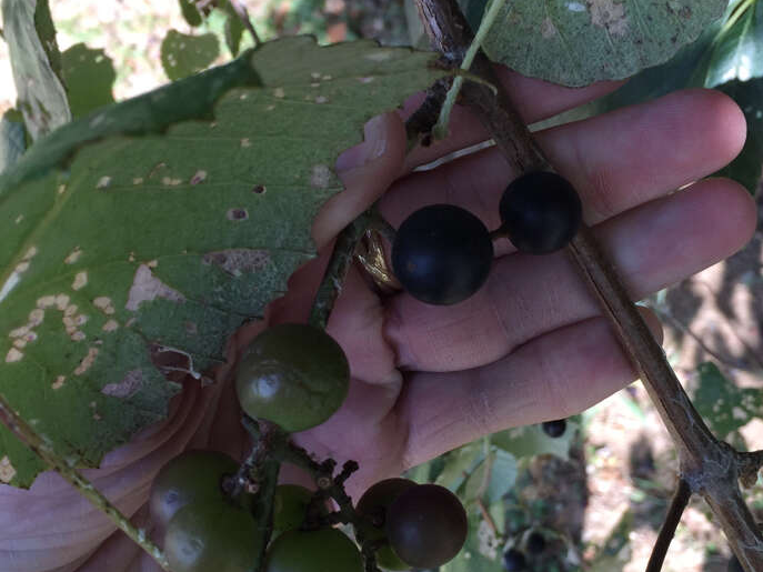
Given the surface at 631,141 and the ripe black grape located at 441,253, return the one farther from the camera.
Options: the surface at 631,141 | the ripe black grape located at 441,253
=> the surface at 631,141
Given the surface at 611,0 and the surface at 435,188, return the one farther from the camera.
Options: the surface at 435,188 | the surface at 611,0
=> the surface at 435,188
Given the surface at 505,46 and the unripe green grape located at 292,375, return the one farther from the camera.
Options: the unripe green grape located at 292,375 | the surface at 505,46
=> the surface at 505,46
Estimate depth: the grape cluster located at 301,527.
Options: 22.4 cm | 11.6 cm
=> 22.4 cm
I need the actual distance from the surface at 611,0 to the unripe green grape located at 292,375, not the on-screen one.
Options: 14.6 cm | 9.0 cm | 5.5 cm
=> 9.0 cm
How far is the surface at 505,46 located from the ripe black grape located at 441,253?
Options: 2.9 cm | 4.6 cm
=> 4.6 cm
